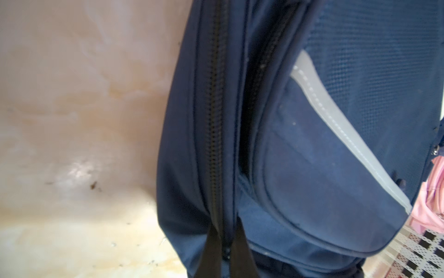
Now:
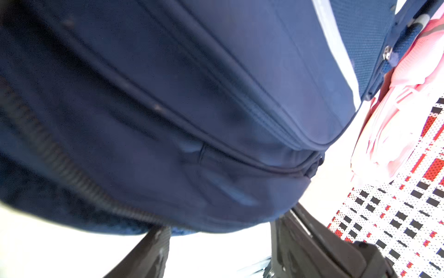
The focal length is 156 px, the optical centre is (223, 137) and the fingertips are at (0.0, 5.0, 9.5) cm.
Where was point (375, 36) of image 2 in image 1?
[420, 148]
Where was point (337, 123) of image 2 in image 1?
[390, 229]
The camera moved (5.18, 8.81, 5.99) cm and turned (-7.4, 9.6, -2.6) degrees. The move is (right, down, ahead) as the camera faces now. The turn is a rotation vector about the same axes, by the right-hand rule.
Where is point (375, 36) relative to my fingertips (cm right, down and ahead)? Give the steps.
Match in image 1: (420, 148)
Lens distortion: small, but non-square pixels can throw off triangulation
Depth by eye ≈ 13.5 cm
Right of the camera ≈ 13.2 cm
Down from the camera ≈ -8.2 cm
Offset = (right, down, depth) − fingertips = (13.2, -8.2, 13.5) − (0.0, 5.0, 9.5) = (13.2, -13.2, 4.0) cm
Between the fingers? no
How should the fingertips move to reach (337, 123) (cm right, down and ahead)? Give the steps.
Match in image 1: (390, 229)
Lens distortion: small, but non-square pixels can throw off triangulation
Depth by eye ≈ 14.0 cm
Right of the camera ≈ 10.3 cm
Down from the camera ≈ -1.1 cm
Offset = (right, down, depth) − fingertips = (10.3, -1.1, 14.0) − (0.0, 5.0, 9.5) = (10.3, -6.1, 4.5) cm
Between the fingers? no
